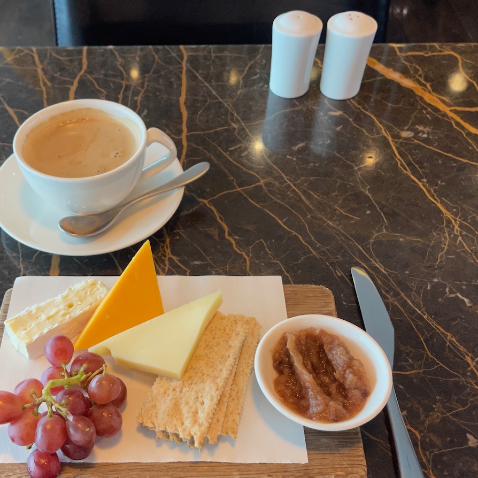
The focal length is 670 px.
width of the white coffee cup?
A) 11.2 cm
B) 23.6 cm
A

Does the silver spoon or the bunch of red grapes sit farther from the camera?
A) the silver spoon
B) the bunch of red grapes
A

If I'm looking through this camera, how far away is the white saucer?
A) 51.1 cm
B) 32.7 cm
A

